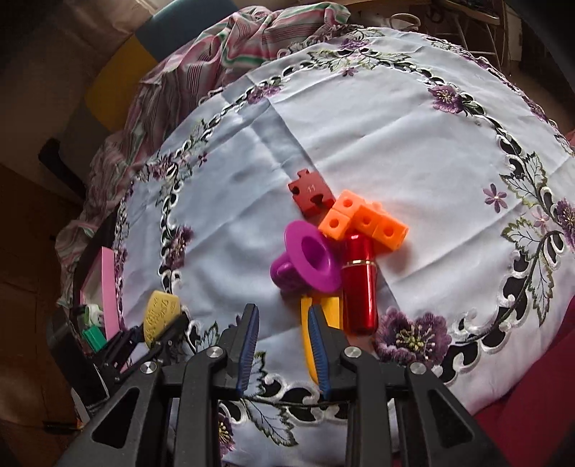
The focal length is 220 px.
which nearer pixel (326,384) vs pixel (189,216):
Pixel (326,384)
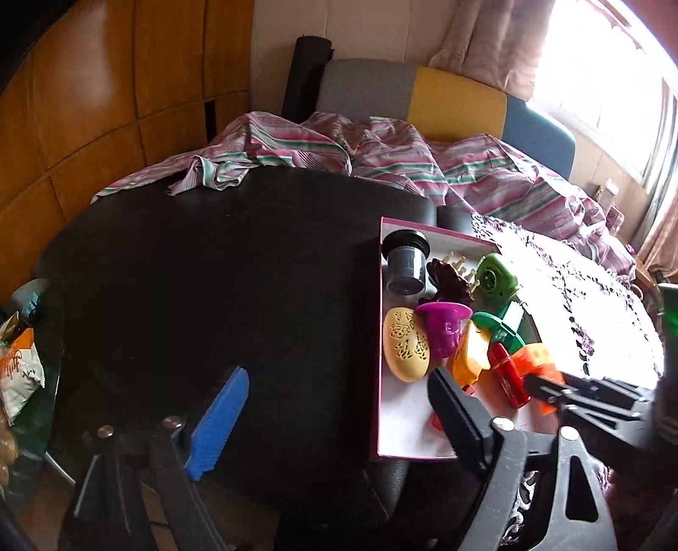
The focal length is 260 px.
which nearer pixel (491,197) vs pixel (179,320):
Pixel (179,320)
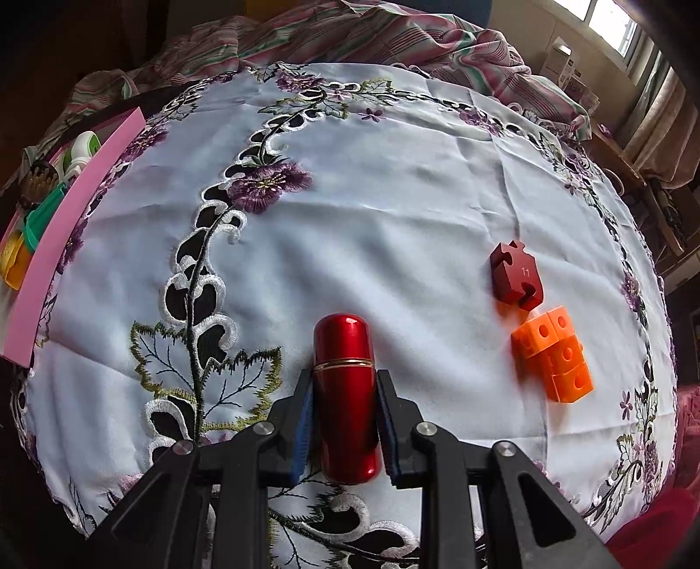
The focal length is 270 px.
which nearer pixel (379,297) vs pixel (204,365):
Pixel (204,365)
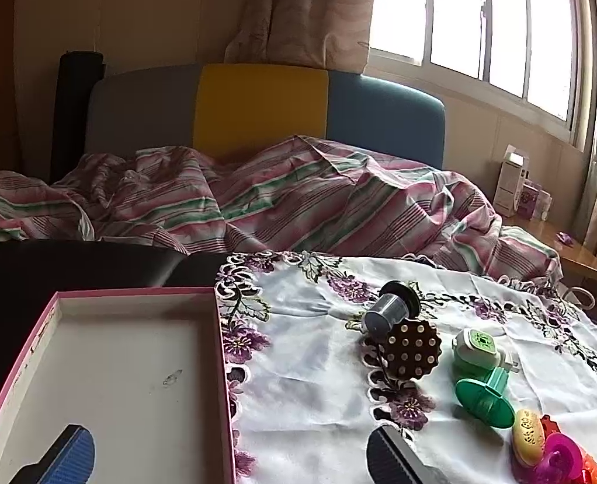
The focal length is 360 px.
which nearer pixel (266,35) vs pixel (142,337):
Pixel (142,337)
